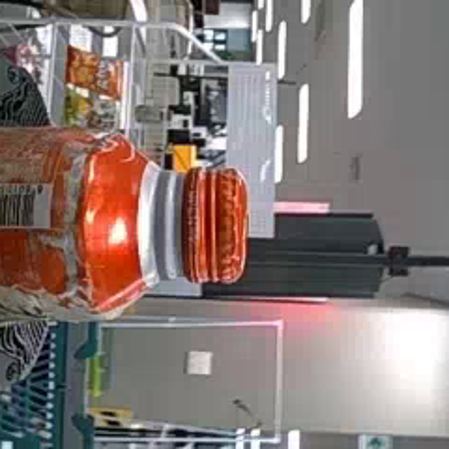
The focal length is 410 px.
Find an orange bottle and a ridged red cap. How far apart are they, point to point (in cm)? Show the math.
Orange bottle: at (28, 223), depth ≈ 12.1 cm
Ridged red cap: at (216, 189), depth ≈ 13.5 cm
Difference in the image plane ≈ 5.8 cm
Depth difference = 13.5 − 12.1 = 1.4 cm
Total distance = √(difference in the image plane² + depth difference²) = √(5.8² + 1.4²) = 6.0 cm
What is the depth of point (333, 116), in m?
4.932
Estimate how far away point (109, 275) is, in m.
0.125
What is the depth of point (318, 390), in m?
2.237
